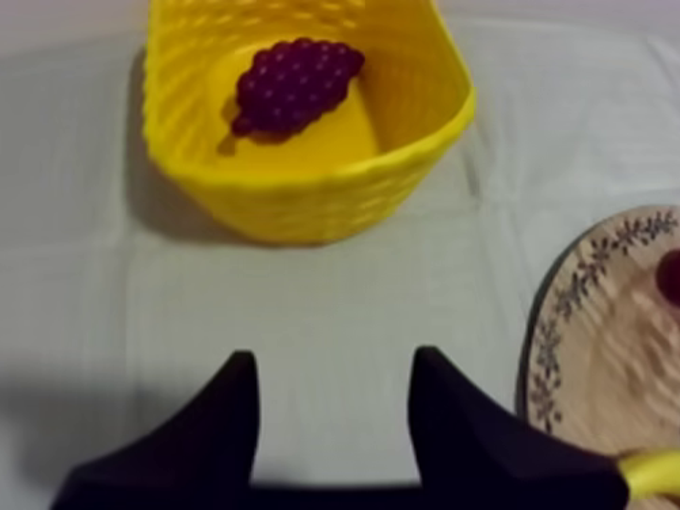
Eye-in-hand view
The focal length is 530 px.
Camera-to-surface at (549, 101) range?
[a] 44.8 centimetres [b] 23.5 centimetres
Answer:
[a] 44.8 centimetres
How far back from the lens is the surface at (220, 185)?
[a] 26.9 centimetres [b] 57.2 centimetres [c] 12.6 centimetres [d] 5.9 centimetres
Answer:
[a] 26.9 centimetres
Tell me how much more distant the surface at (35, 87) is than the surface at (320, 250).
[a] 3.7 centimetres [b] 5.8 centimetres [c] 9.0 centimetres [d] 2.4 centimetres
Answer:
[b] 5.8 centimetres
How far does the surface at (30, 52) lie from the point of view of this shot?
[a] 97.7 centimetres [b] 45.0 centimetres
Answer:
[b] 45.0 centimetres
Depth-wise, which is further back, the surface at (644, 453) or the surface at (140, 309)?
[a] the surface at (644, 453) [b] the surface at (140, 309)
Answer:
[b] the surface at (140, 309)
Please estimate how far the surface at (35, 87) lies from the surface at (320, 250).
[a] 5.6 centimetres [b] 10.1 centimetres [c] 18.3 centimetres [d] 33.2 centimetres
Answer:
[d] 33.2 centimetres
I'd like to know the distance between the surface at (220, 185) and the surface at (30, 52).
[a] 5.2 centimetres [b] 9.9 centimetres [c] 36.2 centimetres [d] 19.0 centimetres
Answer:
[c] 36.2 centimetres
